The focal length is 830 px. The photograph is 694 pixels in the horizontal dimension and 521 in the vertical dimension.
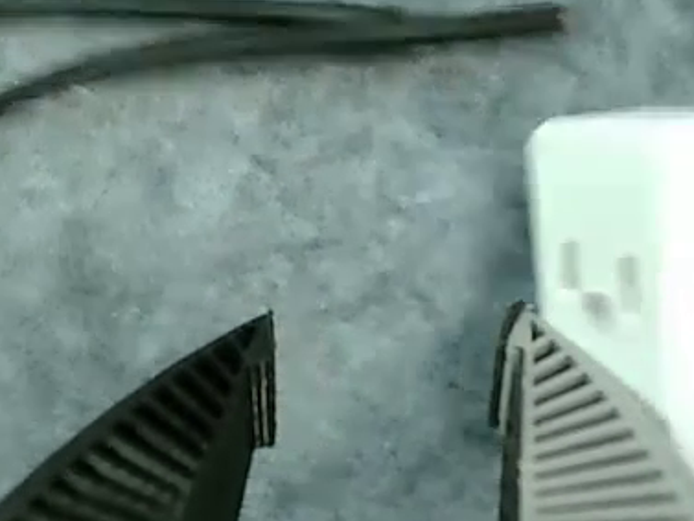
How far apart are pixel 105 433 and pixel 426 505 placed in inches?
2.50

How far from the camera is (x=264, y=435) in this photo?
0.12 metres

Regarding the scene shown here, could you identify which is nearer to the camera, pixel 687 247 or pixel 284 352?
pixel 687 247

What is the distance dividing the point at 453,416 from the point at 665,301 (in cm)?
4.7

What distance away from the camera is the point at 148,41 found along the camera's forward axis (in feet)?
0.48

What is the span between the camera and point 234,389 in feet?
0.37

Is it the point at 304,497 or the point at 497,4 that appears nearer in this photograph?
the point at 497,4

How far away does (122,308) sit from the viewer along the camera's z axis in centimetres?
15.6

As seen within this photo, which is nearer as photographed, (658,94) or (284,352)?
(658,94)

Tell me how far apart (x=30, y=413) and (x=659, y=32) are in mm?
134

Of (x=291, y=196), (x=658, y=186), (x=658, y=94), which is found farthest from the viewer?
(x=291, y=196)

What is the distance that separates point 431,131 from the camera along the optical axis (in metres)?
0.13

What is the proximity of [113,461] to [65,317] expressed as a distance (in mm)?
72

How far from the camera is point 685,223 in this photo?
0.329 ft

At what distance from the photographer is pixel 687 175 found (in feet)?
0.33

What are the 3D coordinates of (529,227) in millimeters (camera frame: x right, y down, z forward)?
(28, -5, 130)

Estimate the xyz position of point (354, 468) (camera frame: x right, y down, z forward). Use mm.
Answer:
(1, 36, 146)

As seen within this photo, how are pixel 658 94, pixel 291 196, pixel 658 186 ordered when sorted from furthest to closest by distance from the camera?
pixel 291 196 → pixel 658 94 → pixel 658 186

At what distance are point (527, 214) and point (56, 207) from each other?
0.290 ft

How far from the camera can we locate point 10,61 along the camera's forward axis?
6.17 inches

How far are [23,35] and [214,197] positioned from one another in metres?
0.05

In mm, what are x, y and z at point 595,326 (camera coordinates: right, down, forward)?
(33, 9, 113)

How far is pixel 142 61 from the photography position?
0.482 feet
